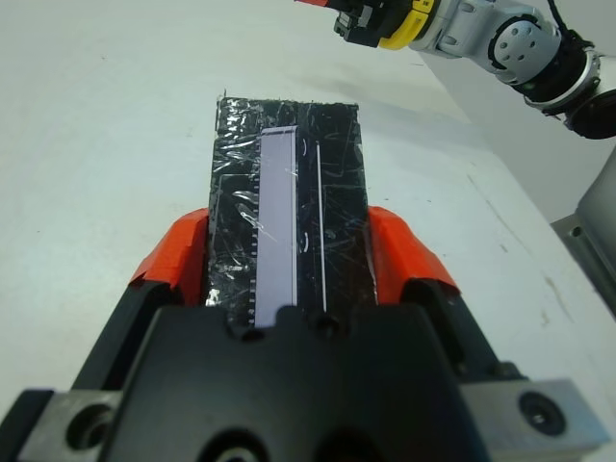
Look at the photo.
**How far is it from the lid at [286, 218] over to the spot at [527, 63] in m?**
0.299

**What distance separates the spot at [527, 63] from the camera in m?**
0.253

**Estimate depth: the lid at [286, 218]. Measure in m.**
0.111

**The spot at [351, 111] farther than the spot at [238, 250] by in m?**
0.023

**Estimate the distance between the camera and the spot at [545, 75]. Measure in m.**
0.259

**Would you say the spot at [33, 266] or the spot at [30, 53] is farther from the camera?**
spot at [30, 53]

